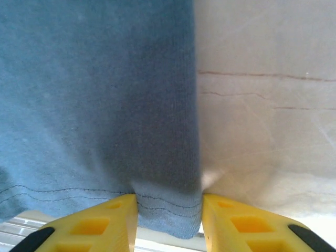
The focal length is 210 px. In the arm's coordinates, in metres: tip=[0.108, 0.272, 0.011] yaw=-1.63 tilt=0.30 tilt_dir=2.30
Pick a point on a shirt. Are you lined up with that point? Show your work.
Shirt: pixel (94, 105)
Spot straight below the gripper: (168, 204)
Offset right in the picture: about -0.027 m
Offset up in the picture: about 0.047 m
Picture right, in the arm's axes = (cos(yaw), sin(yaw)) = (cos(-1.63), sin(-1.63)) = (-0.059, -0.998)
Picture up, in the arm's axes = (-sin(yaw), cos(yaw)) = (0.998, -0.059)
Move = offset right * picture right + offset up * picture up = -0.027 * (-0.059, -0.998) + 0.047 * (0.998, -0.059) = (0.048, 0.024) m
Target = tip + move = (0.108, 0.272) + (0.048, 0.024) = (0.156, 0.296) m
Length of the move = sqrt(0.048^2 + 0.024^2) = 0.054 m
Lined up (within 0.02 m)? 0.054 >= 0.02, so no
